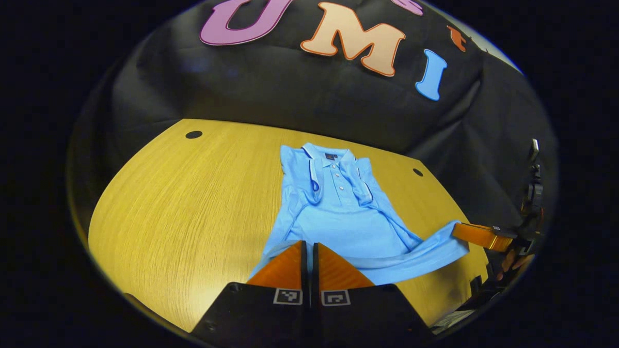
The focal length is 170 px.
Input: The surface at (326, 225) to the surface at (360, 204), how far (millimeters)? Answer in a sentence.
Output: The real-world distance between the surface at (326, 225) and the surface at (360, 204) is approximately 97 mm.
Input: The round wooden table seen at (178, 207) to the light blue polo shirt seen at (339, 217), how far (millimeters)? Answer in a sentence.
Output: The real-world distance between the round wooden table seen at (178, 207) and the light blue polo shirt seen at (339, 217) is approximately 279 mm.
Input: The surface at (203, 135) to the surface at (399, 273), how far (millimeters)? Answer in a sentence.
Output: The real-world distance between the surface at (203, 135) and the surface at (399, 273) is approximately 575 mm.
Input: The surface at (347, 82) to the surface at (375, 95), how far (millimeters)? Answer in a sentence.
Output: The real-world distance between the surface at (347, 82) and the surface at (375, 95) is approximately 112 mm.
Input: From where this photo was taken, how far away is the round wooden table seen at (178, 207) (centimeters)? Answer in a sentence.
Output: The distance from the camera to the round wooden table seen at (178, 207) is 20.3 cm.
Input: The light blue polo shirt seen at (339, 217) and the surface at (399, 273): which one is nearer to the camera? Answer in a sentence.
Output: In the depth comparison of the light blue polo shirt seen at (339, 217) and the surface at (399, 273), the closer one is the surface at (399, 273).
